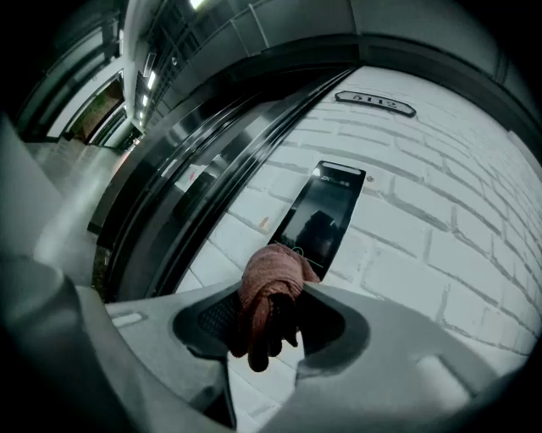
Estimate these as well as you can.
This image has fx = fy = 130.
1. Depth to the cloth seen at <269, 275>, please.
about 0.078 m
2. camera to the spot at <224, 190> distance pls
about 0.222 m
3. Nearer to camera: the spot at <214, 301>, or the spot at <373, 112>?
the spot at <214, 301>
